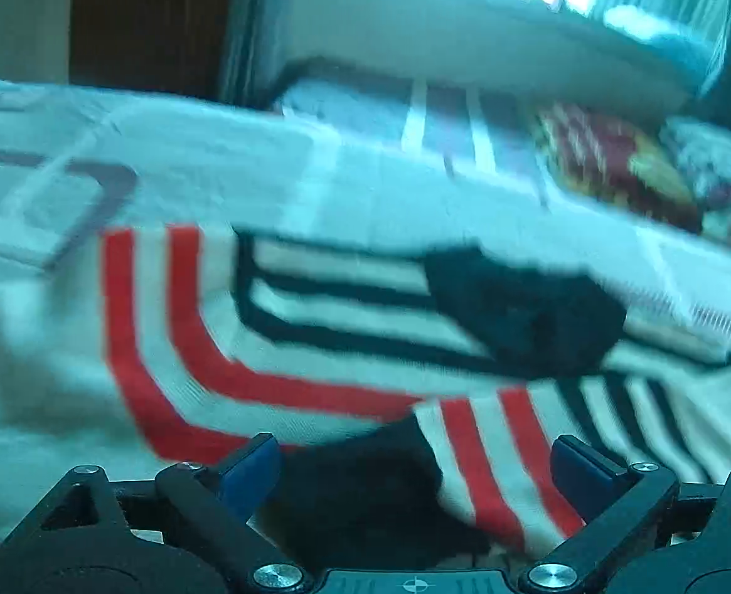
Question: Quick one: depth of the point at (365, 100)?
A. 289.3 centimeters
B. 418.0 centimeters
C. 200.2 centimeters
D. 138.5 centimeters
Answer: D

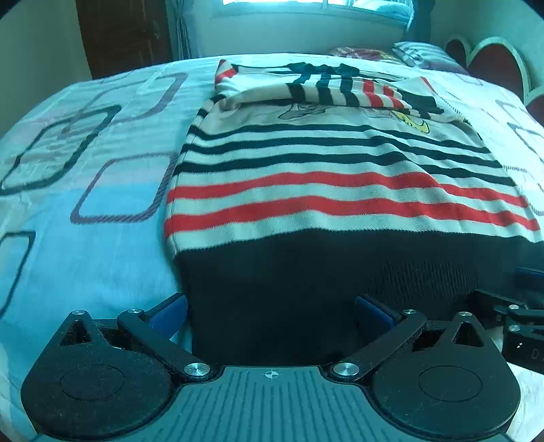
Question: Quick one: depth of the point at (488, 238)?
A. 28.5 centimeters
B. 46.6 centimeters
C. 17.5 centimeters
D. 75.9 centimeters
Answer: C

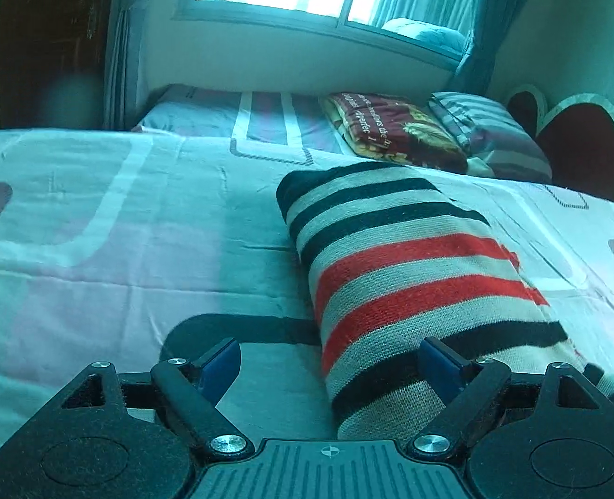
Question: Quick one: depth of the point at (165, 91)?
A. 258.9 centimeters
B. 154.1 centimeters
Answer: B

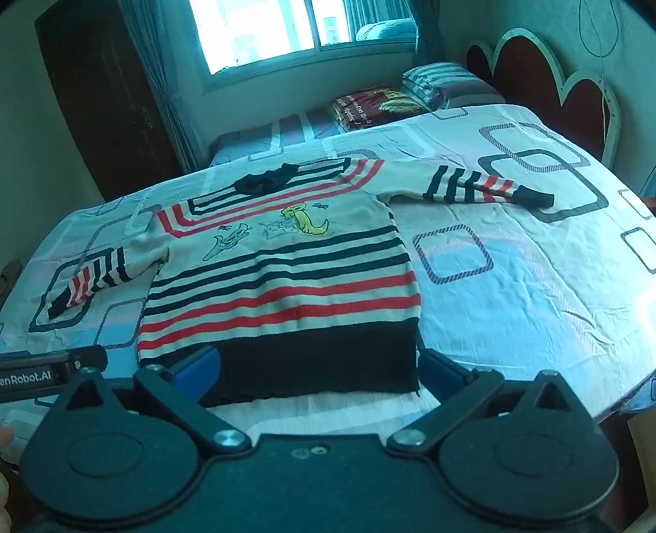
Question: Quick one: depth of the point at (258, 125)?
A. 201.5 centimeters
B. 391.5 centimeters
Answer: A

